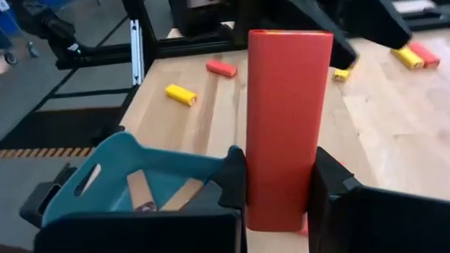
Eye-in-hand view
**Question:** Give your best guess for how wide the red block is.
**Answer:** 2.4 cm

**Question:** What's the range from the camera to the red block?
**Answer:** 8.4 cm

